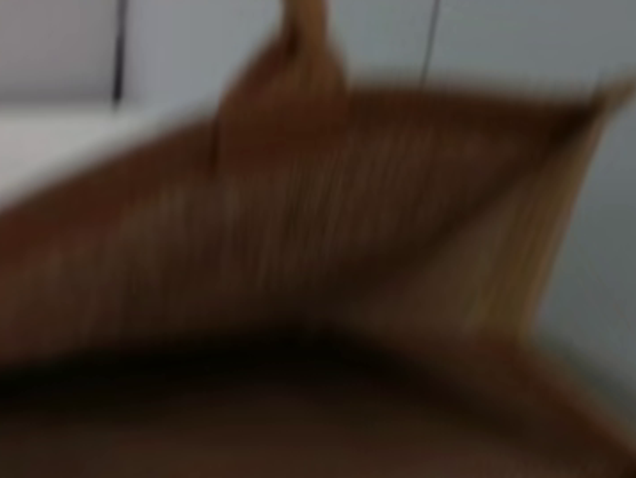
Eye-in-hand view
Which is at a greater distance from the camera, the point at column 521, row 166 or the point at column 601, row 276? Tell me briefly.
It would be the point at column 601, row 276.
Which is at a greater distance from the camera, the point at column 418, row 27 or the point at column 610, row 66? Tell me briefly.
It would be the point at column 418, row 27.
What is the depth value of the point at column 503, row 27 (millimetres)? Tell me briefly.
Somewhere near 516 millimetres.
Kindly provide the distance between the point at column 418, row 27 and the point at column 606, row 340. Give it in millimetres. Tell me briefly.
About 199 millimetres.
What's the camera's distance to the point at column 487, row 34 (millimetres)? Tell me briefly.
Somewhere near 526 millimetres.
Is the point at column 606, row 340 nearer than 1100 millimetres to the camera or not?
Yes.
